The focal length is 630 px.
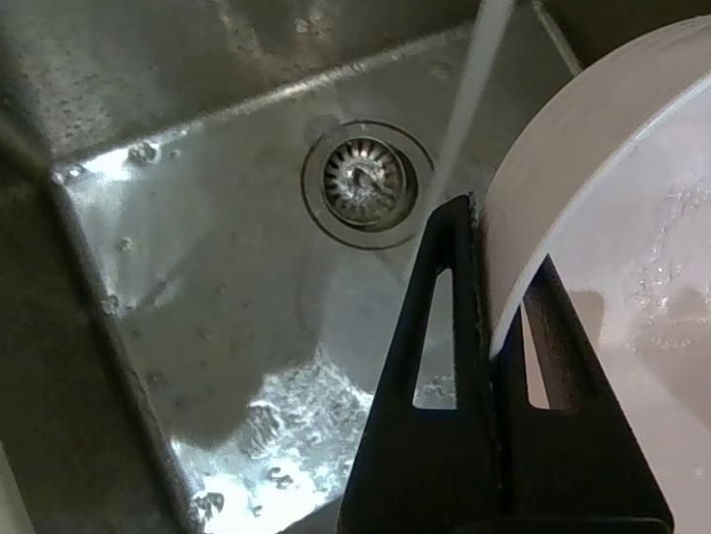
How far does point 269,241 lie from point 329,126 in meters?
0.12

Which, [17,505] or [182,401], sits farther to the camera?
[182,401]

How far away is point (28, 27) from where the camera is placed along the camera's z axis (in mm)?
375

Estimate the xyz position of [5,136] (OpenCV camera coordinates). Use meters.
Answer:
(-0.241, -0.091, 0.452)

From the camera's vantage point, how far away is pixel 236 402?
502 mm

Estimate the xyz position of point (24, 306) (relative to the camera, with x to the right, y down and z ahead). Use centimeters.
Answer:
(-18.9, 2.2, 37.7)

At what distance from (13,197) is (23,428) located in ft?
0.65

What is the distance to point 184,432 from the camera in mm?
496

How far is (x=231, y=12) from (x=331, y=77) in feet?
0.47

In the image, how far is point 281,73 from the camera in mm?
533

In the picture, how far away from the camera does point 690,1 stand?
1.420ft

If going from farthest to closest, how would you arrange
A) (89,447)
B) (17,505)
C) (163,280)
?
(163,280) → (89,447) → (17,505)

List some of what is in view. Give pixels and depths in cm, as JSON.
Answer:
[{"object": "drain", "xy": [369, 179], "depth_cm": 54.7}]

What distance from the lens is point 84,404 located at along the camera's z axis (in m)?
0.41

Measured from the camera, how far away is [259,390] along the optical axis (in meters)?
0.51

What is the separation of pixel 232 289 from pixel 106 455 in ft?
0.54

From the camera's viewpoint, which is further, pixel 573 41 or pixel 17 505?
pixel 573 41

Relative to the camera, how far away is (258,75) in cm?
52.1
